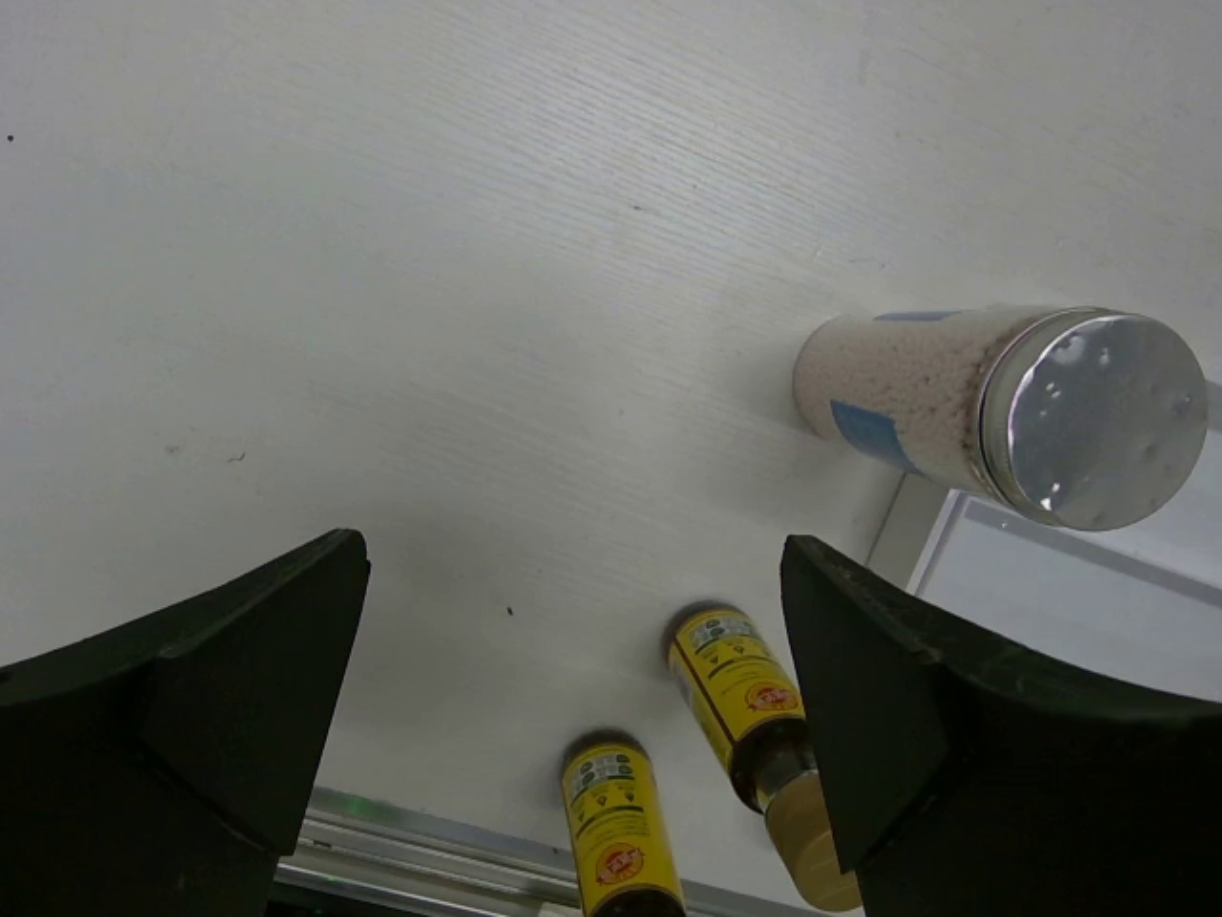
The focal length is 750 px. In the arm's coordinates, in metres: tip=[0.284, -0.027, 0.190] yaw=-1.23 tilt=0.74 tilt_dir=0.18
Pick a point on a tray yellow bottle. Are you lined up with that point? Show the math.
Tray yellow bottle: pixel (617, 831)
Where the gripper would land if lowered vertically: (527, 441)
Gap right in the picture ≈ 0.029 m
Gap up in the picture ≈ -0.142 m
Picture right, in the arm's axes = (cos(yaw), sin(yaw)) = (cos(-1.23), sin(-1.23)) = (0.334, -0.942)
Picture up, in the arm's axes = (-sin(yaw), cos(yaw)) = (0.942, 0.334)
Move = gap right × picture right + gap up × picture up = 0.029 × (0.334, -0.942) + (-0.142) × (0.942, 0.334) = (-0.124, -0.075) m
Target = tip + move = (0.284, -0.027) + (-0.124, -0.075) = (0.160, -0.102) m
Length of the move = √((-0.124)² + (-0.075)²) = 0.145 m
Lined up (within 0.02 m)? 0.145 ≥ 0.02, so no
